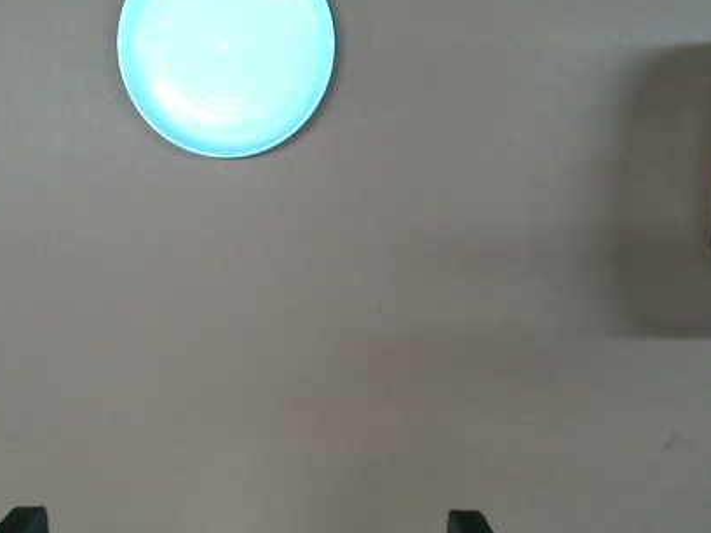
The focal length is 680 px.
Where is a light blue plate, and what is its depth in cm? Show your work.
Position in the image: (223, 28)
Edges: (117, 44), (333, 44)
Apparent size = 333 − 117 = 216 px
Real size ≈ 18.5 cm
Depth = focal length × real size / apparent size = 680 × 18.5 / 216 = 58.2 cm
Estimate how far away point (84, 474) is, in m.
0.68
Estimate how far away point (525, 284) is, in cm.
61.8
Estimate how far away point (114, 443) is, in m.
0.67
